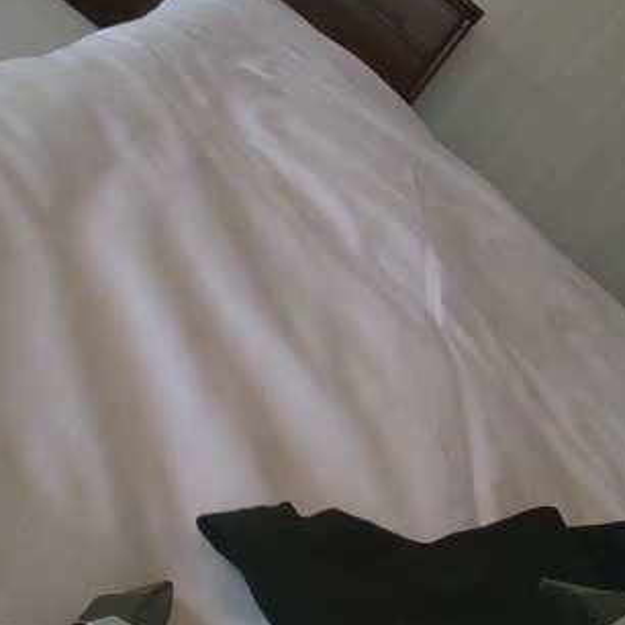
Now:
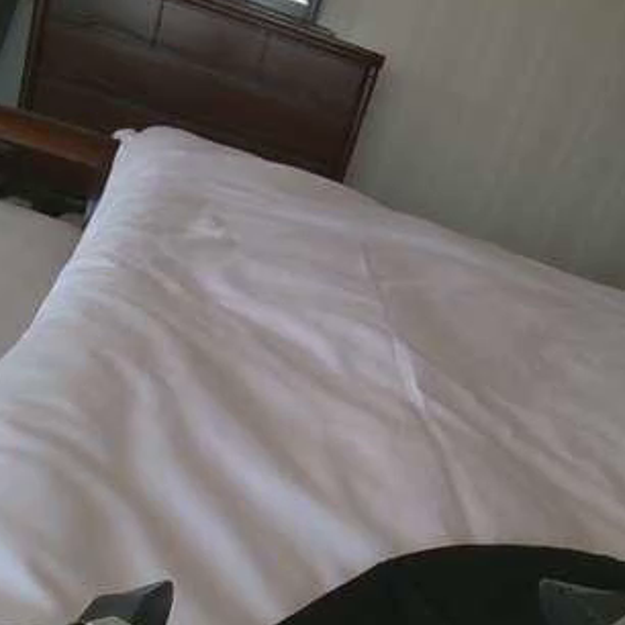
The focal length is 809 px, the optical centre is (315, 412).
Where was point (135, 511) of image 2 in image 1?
[62, 273]
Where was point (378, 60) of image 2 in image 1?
[476, 14]
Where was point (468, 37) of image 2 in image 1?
[570, 29]
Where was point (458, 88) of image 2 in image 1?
[541, 77]
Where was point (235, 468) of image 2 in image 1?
[209, 286]
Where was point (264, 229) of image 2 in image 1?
[317, 97]
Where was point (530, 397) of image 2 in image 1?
[549, 367]
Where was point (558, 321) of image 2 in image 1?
[588, 314]
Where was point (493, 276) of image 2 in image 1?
[533, 247]
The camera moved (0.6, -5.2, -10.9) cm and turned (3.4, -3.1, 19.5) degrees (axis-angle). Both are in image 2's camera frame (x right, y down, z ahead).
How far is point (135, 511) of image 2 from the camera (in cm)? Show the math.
Same point in image 1: (62, 273)
Lens distortion: small
Without the rotation = (62, 273) rotated by (-3.4, 3.1, -19.5) degrees = (87, 406)
Shift in y = 406 - 511 = -105 px
Pixels from centre = 406 - 412 = -6 px
Depth = (focal length * move down - pixels from centre * move ahead) / shift = (809 * (-5.2) - (-6) * (-10.9)) / (-105) = (-4206.8 - 65.4) / (-105) = -4272.2 / (-105) = 40.7 cm
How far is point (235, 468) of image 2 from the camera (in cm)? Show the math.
Same point in image 1: (209, 286)
Lens distortion: small
Without the rotation = (209, 286) rotated by (-3.4, 3.1, -19.5) degrees = (226, 369)
Shift in y = 369 - 468 = -99 px
Pixels from centre = 369 - 412 = -43 px
Depth = (focal length * move down - pixels from centre * move ahead) / shift = (809 * (-5.2) - (-43) * (-10.9)) / (-99) = (-4206.8 - 468.7) / (-99) = -4675.5 / (-99) = 47.2 cm
